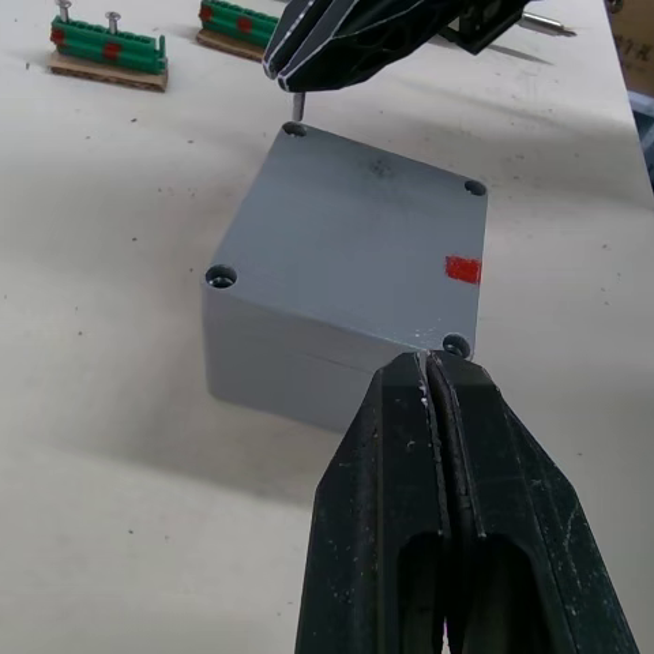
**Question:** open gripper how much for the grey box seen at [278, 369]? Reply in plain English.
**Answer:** Just about 0.071 m.

